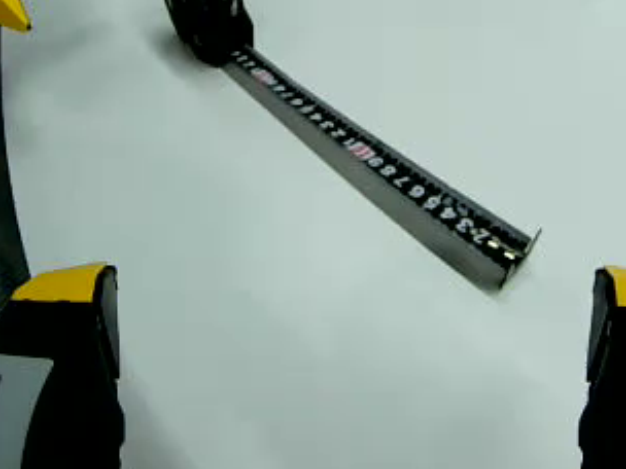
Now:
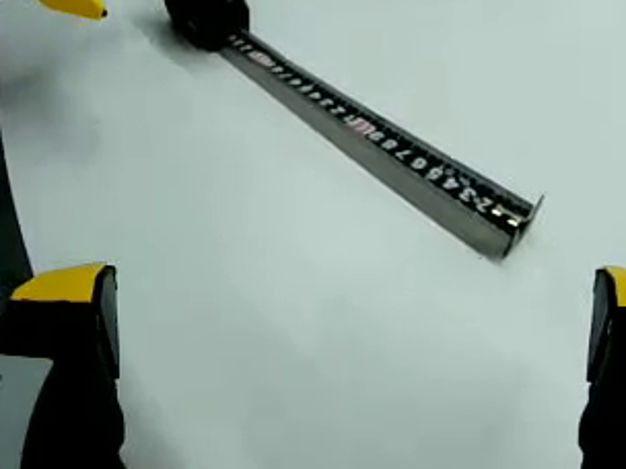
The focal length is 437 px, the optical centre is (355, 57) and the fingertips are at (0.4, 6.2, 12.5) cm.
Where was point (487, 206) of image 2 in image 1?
[483, 238]
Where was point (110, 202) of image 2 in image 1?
[110, 218]
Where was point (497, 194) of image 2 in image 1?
[494, 225]
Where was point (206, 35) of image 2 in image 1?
[210, 51]
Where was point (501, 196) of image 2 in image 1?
[498, 228]
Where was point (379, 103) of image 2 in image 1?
[381, 125]
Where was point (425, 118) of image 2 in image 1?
[426, 142]
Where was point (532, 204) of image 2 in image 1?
[529, 237]
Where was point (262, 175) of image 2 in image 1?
[261, 197]
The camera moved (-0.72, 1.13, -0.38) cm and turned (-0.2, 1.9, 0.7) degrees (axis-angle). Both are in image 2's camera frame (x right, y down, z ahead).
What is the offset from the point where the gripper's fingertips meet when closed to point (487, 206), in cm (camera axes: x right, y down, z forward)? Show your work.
Match in image 1: (483, 238)
Lens distortion: too large to triangulate
Estimated depth ≈ 18.0 cm
Right of the camera ≈ 5.8 cm
Down from the camera ≈ 6.6 cm
From the fingertips = (right, down, depth) - fingertips = (5.8, 6.6, 18.0) - (0.4, 6.2, 12.5) = (5.4, 0.4, 5.5) cm
Between the fingers? no
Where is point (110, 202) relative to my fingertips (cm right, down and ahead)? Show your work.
Match in image 1: (110, 218)
Lens distortion: too large to triangulate
Estimated depth ≈ 19.7 cm
Right of the camera ≈ -13.1 cm
Down from the camera ≈ 7.7 cm
From the fingertips = (right, down, depth) - fingertips = (-13.1, 7.7, 19.7) - (0.4, 6.2, 12.5) = (-13.5, 1.5, 7.2) cm
Between the fingers? no
